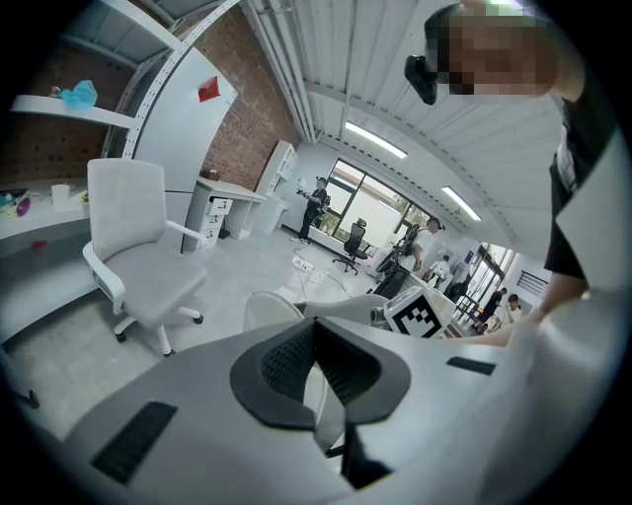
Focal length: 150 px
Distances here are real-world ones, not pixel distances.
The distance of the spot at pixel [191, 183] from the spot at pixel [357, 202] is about 3.92 m.
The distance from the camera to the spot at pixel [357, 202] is 4.02 m.
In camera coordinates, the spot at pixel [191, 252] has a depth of 1.31 m.
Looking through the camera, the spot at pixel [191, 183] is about 0.86 m away.
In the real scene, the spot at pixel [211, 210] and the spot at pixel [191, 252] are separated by 0.51 m, point to point.
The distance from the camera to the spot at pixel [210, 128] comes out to 0.73 m.
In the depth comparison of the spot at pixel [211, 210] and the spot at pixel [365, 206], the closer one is the spot at pixel [211, 210].
